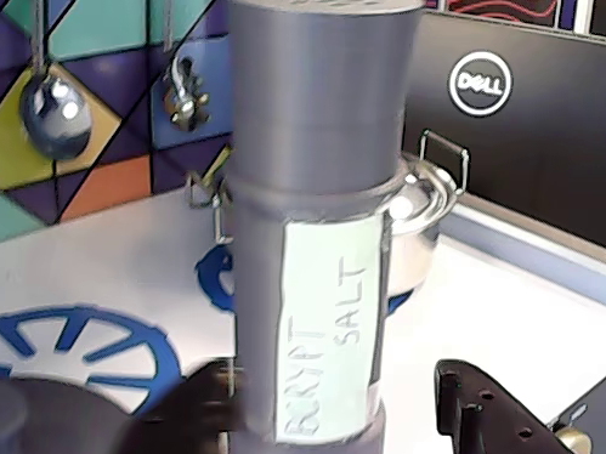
Can you measure the spot at [351, 58] to the spot at [165, 347]? (in centimeters) Tell me briefly. ~15.5 cm
Is the spot at [113, 284] out past 20 cm from the camera? yes
For the log: distance between the spot at [403, 222] and the spot at [49, 401]? (in centimeters) Answer in a sentence. I get 14.0 cm.
In three-dimensional space, how far apart are the spot at [568, 185] and the spot at [113, 284]? (in centimeters) Tell me briefly. Looks like 42.8 cm.
Pick the nearer of the spot at [403, 222] and the spot at [568, 185]. Tell me briefly. Going with the spot at [403, 222].
How far away from the viewer does the spot at [49, 401] sit? (in centimeters) Tell me briefly. Roughly 24.6 cm.
What's the distance to the spot at [165, 347] from the camera position? (in centimeters) Tell me briefly. Roughly 28.6 cm.
